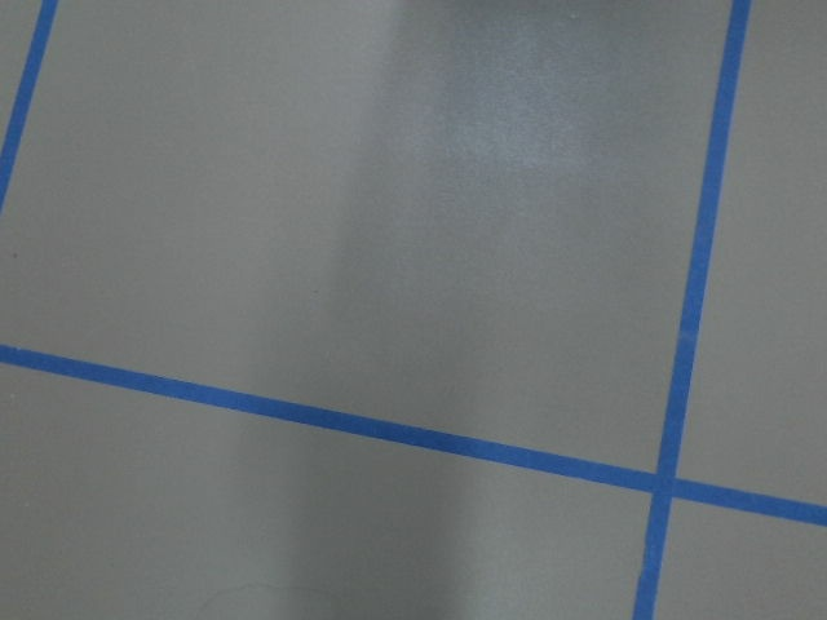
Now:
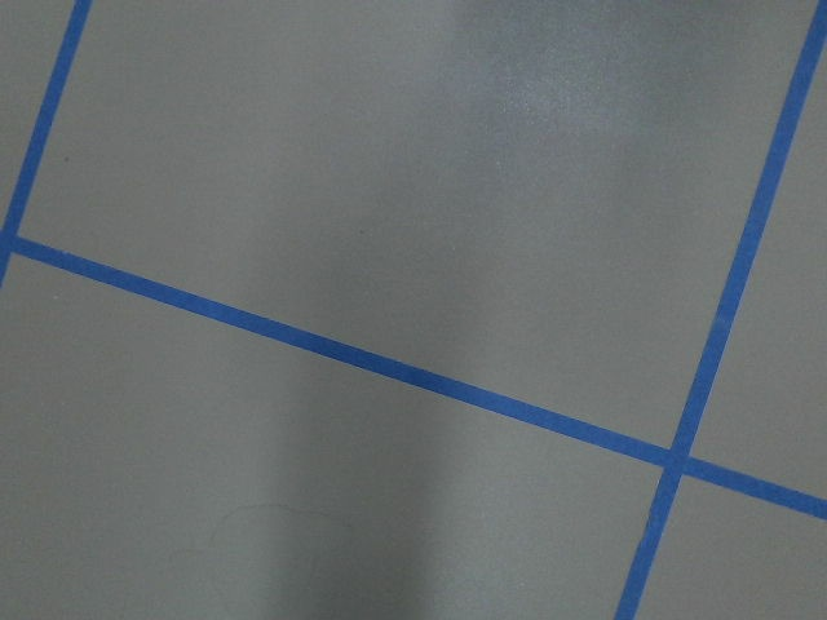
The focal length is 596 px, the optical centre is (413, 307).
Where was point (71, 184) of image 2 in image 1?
[21, 279]
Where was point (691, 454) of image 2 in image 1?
[678, 475]
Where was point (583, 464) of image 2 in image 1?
[570, 500]
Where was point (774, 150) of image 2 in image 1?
[710, 164]
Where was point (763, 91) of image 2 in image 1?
[689, 109]
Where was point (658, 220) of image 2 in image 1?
[608, 244]
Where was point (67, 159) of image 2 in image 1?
[16, 255]
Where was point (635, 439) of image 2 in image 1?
[619, 468]
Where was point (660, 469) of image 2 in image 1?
[650, 495]
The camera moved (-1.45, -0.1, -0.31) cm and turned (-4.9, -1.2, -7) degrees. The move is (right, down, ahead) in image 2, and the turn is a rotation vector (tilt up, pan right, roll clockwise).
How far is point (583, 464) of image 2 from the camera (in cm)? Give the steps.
Same point in image 1: (570, 500)
Lens distortion: small
With the camera's turn undone = (570, 500) rotated by (4.9, 1.2, 7) degrees = (558, 464)
Shift in x = 558 - 583 = -25 px
Pixels from centre = 558 - 413 = 145 px
Depth = (focal length × move right - pixels from centre × move ahead) / shift = (596 × (-1.45) - 145 × (-0.31)) / (-25) = (-864.2 - (-44.95)) / (-25) = -819.25 / (-25) = 32.8 cm
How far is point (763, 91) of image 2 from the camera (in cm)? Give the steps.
Same point in image 1: (689, 109)
Lens distortion: small
With the camera's turn undone = (689, 109) rotated by (4.9, 1.2, 7) degrees = (739, 86)
Shift in x = 739 - 763 = -24 px
Pixels from centre = 739 - 413 = 326 px
Depth = (focal length × move right - pixels from centre × move ahead) / shift = (596 × (-1.45) - 326 × (-0.31)) / (-24) = (-864.2 - (-101.06)) / (-24) = -763.14 / (-24) = 31.8 cm
